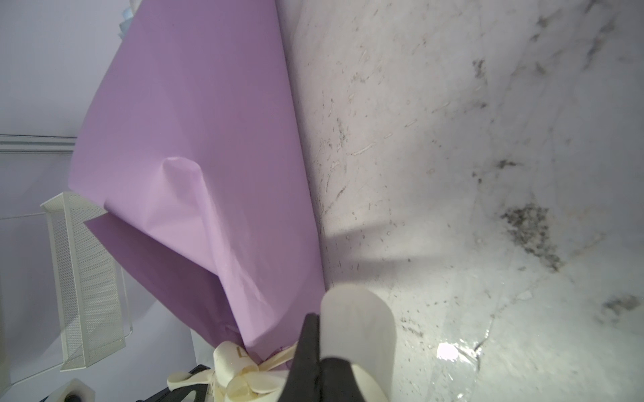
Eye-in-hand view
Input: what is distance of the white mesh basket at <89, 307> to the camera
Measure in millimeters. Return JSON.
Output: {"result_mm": 448}
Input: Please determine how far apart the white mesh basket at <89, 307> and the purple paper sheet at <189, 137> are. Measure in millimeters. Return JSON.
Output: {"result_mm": 552}
